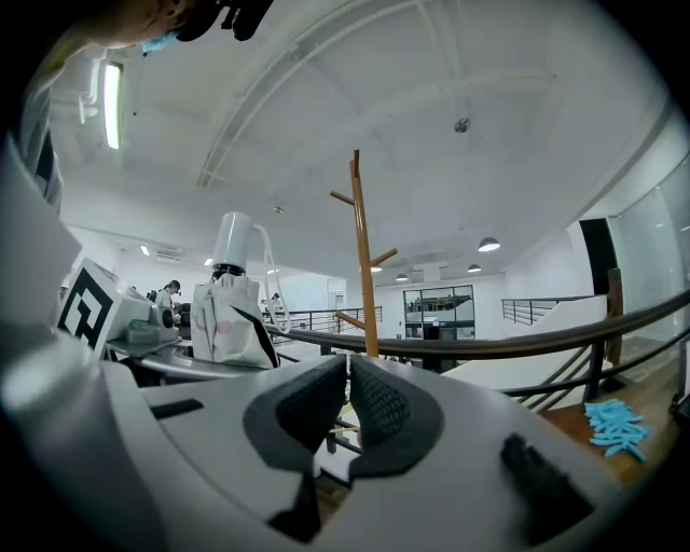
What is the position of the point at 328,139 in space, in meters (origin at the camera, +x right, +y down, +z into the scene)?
(-0.323, -2.155, 2.126)

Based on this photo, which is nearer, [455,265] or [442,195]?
[442,195]

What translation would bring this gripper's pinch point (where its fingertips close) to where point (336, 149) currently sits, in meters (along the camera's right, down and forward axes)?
(-0.190, -2.165, 2.210)

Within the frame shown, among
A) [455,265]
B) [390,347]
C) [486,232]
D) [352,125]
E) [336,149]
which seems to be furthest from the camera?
[455,265]

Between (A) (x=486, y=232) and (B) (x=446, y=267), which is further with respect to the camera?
(B) (x=446, y=267)

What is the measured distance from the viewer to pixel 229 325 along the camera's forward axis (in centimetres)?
11.5

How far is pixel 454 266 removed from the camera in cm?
591.1

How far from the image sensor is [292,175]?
280.3 cm

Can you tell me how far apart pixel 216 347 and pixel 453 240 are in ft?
20.826

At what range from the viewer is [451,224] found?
167.10 inches

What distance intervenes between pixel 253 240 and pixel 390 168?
3471 mm

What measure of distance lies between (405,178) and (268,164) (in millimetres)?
2661

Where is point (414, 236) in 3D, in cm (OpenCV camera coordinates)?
(220.0, -131.1, 515.5)

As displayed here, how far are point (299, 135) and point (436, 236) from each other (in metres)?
4.822

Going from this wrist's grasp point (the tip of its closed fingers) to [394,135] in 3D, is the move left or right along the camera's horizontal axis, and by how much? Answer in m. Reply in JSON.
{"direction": "right", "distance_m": 0.714}

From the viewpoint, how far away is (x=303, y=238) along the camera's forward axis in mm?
4483

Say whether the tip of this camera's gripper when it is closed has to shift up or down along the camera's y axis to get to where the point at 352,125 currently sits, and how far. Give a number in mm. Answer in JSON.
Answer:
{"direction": "up", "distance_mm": 2268}

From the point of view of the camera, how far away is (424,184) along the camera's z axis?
3.037m

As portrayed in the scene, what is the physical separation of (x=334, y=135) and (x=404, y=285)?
6.458 meters

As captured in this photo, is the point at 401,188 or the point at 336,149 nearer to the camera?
the point at 336,149

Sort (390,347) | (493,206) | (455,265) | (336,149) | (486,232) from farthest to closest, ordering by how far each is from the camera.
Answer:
(455,265) → (486,232) → (493,206) → (336,149) → (390,347)

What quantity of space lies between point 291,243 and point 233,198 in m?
1.843

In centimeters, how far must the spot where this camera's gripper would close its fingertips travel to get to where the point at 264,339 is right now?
8.3

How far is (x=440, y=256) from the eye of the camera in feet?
20.135

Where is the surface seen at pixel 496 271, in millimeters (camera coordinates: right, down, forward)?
(5824, -184, 5130)

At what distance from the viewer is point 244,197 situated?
3084 millimetres

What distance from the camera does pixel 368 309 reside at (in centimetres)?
43.9
